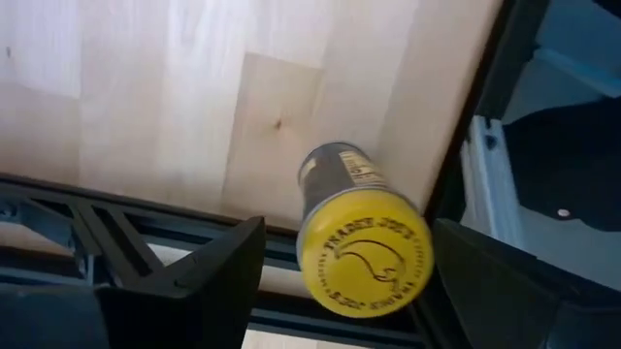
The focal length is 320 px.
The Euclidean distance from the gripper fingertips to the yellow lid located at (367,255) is 1.1 centimetres.
